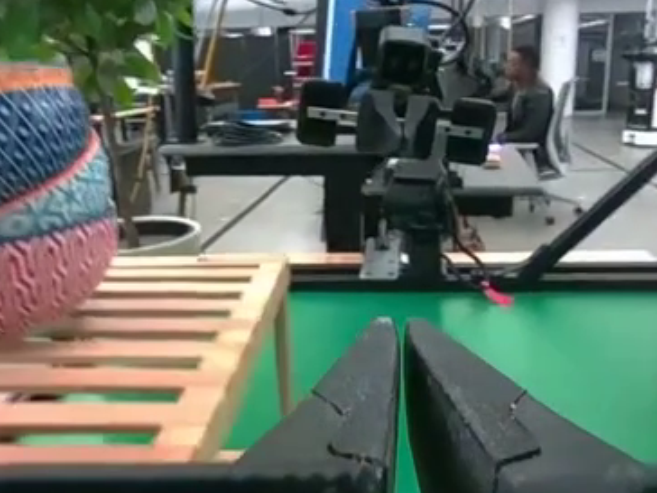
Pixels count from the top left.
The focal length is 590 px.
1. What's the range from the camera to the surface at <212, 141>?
1.32 metres
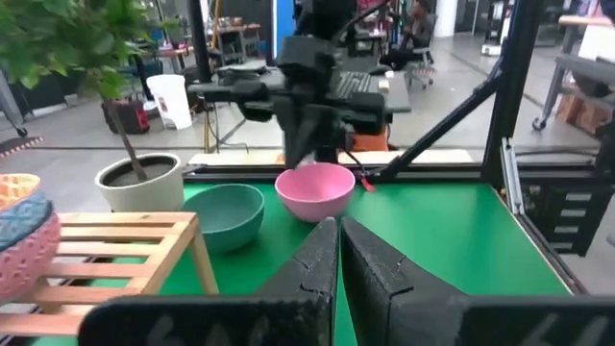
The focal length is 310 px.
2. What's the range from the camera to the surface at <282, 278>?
0.06 metres
